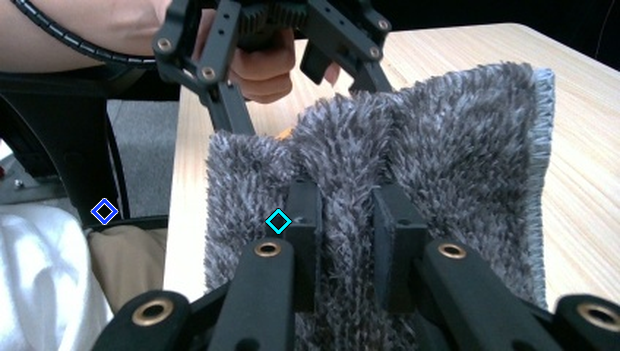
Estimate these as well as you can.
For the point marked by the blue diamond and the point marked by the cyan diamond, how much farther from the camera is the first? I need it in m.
0.387
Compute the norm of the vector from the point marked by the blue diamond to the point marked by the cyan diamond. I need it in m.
0.492
